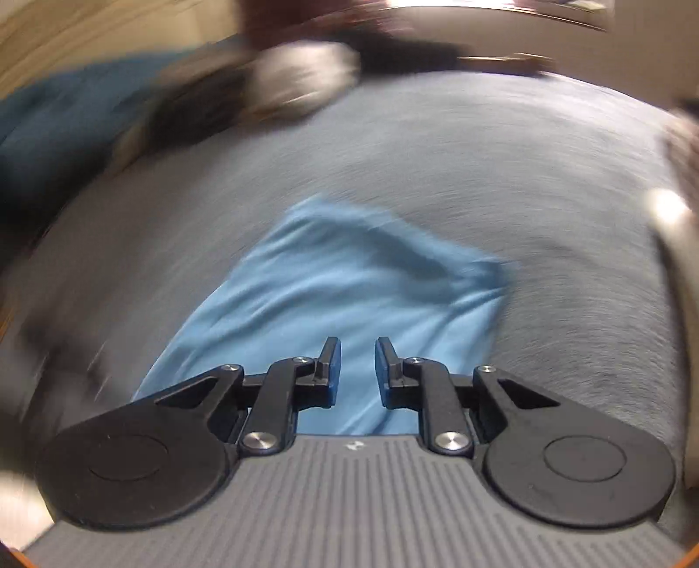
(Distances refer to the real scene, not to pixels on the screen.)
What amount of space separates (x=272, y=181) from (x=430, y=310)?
0.280m

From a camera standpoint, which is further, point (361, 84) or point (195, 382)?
point (361, 84)

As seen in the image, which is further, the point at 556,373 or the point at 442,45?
the point at 442,45

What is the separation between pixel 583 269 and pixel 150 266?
1.489 feet

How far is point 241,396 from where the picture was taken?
0.079 m

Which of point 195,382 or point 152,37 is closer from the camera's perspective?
point 195,382

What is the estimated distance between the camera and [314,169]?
1.315ft

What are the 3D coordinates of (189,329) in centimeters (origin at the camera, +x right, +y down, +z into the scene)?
(-14.4, 5.4, 25.1)

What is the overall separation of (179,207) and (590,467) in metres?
0.491

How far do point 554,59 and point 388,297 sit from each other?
1.538 m

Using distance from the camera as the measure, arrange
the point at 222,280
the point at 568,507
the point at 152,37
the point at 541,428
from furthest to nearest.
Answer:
the point at 152,37 → the point at 222,280 → the point at 541,428 → the point at 568,507

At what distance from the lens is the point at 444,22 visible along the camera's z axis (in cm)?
119.9

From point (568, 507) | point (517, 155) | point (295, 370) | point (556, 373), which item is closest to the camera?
point (568, 507)

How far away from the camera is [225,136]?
0.563 meters

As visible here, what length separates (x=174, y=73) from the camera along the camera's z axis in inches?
23.74

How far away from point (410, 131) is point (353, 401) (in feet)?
1.246

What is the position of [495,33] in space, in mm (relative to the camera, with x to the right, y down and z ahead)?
(656, -1095, 1117)

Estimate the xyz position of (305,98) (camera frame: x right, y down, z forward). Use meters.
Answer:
(-0.092, -0.311, 0.533)

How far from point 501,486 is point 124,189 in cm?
71.9

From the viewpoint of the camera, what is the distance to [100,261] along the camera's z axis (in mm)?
372

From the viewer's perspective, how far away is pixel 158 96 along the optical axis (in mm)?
605

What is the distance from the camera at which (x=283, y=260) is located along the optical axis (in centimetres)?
28.6

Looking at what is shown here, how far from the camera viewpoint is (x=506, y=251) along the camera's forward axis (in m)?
0.256
